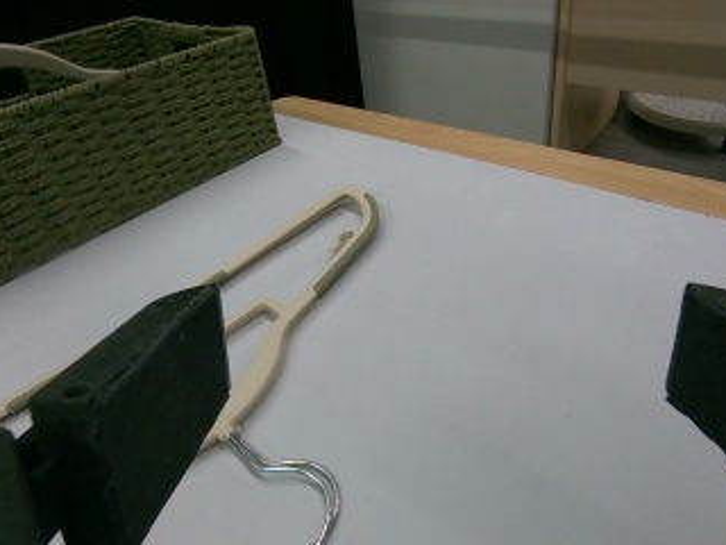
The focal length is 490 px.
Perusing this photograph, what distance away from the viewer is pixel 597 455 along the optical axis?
0.221 metres

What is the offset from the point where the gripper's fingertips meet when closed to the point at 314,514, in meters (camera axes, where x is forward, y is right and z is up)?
(0.113, -0.040, -0.103)

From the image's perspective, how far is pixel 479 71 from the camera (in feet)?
5.033

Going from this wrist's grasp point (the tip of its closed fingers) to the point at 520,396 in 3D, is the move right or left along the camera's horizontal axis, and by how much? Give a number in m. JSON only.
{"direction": "right", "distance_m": 0.065}

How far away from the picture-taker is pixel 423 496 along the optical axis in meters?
0.222

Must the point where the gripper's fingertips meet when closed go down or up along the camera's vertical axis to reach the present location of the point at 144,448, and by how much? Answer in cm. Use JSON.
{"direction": "down", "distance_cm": 1.7}

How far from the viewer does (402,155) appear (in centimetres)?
49.9

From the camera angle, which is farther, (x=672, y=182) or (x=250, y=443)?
(x=672, y=182)

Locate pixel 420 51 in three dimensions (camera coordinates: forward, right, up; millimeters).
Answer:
(1631, 196, 739)

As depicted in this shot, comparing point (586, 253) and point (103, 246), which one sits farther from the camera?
point (103, 246)

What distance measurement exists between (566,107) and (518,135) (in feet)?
0.553

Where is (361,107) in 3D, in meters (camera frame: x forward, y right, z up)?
(1.743, 0.000, 0.580)

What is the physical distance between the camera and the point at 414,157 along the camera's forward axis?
489mm

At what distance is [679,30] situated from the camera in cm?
114.1

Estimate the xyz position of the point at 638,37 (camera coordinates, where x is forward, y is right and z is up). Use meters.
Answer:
(1.211, 0.712, 0.608)

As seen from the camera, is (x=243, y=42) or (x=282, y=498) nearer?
(x=282, y=498)

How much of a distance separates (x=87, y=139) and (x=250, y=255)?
174 mm

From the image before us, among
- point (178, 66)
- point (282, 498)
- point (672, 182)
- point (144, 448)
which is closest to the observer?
point (144, 448)

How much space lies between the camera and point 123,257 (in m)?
0.422

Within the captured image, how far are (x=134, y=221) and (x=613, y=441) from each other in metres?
0.428

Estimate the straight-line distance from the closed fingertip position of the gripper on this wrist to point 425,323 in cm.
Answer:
19.9

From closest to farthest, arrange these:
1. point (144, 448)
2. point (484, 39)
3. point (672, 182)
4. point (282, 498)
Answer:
point (144, 448), point (282, 498), point (672, 182), point (484, 39)

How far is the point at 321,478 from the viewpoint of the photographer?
23.8 centimetres

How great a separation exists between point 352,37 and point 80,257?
1.402m

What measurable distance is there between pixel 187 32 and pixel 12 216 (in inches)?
11.37

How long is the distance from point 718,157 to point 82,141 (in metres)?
1.813

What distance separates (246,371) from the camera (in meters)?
0.296
